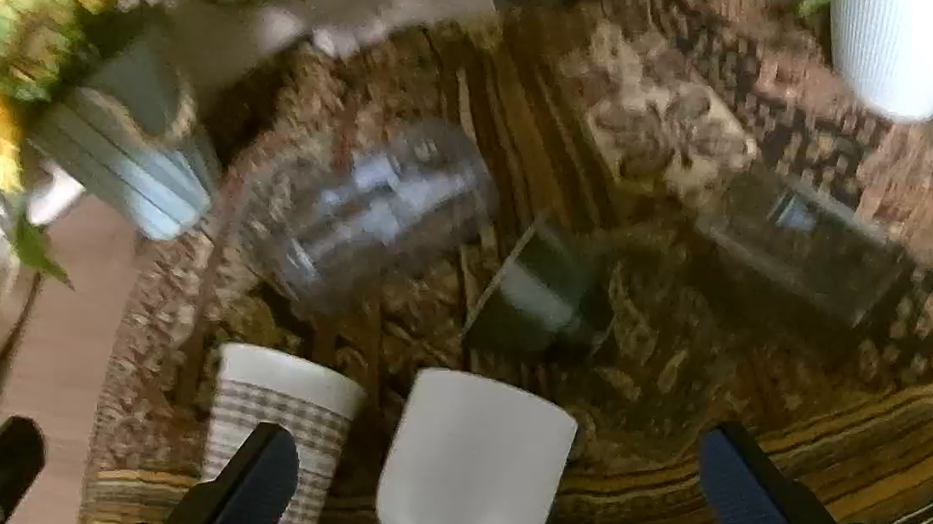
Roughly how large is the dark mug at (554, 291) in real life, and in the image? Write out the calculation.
Actual size ≈ 5.6 cm
Edges: (523, 356), (579, 241)
Size in pixels = √((579 - 523)² + (356 - 241)²) = 128 px
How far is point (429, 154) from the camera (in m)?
0.258
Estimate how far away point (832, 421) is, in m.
0.196
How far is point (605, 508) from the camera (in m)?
0.201
